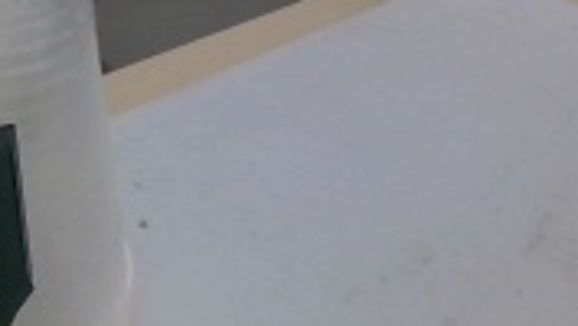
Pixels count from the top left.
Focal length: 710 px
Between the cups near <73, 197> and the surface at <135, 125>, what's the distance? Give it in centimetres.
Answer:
roughly 27.5 centimetres
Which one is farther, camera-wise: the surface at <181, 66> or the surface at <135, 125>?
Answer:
The surface at <181, 66> sits farther back.
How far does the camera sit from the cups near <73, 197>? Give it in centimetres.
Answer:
Roughly 17.6 centimetres.
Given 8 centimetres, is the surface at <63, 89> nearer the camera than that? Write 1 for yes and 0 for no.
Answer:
0
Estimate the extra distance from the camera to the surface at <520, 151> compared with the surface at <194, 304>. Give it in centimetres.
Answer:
It's 14.6 centimetres farther away.
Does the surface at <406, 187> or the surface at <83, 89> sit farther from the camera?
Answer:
I'd go with the surface at <406, 187>.
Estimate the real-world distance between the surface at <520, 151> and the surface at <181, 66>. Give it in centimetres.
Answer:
They're about 25.8 centimetres apart.
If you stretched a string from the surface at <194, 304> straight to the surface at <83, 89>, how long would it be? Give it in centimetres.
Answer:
I get 18.7 centimetres.
